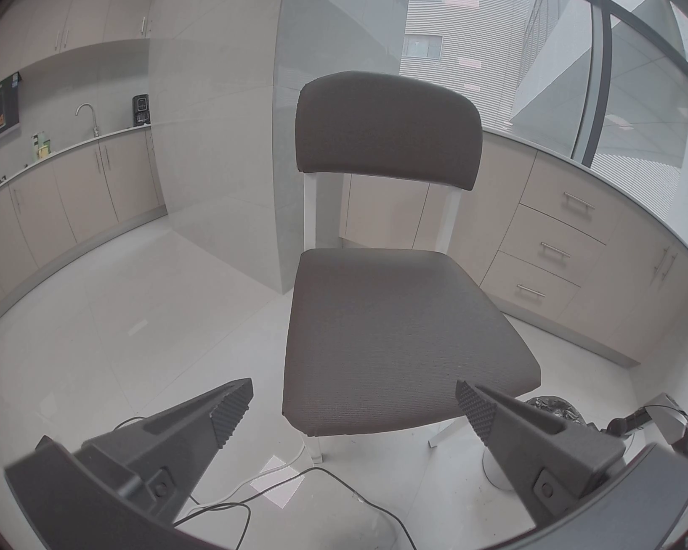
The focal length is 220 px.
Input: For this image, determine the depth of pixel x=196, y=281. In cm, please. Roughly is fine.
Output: Approximately 98 cm
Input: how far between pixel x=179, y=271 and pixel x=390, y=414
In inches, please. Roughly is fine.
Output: Approximately 50 in
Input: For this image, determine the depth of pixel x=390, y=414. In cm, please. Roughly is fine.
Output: Approximately 20 cm
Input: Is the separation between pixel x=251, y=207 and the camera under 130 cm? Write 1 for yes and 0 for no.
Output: 1
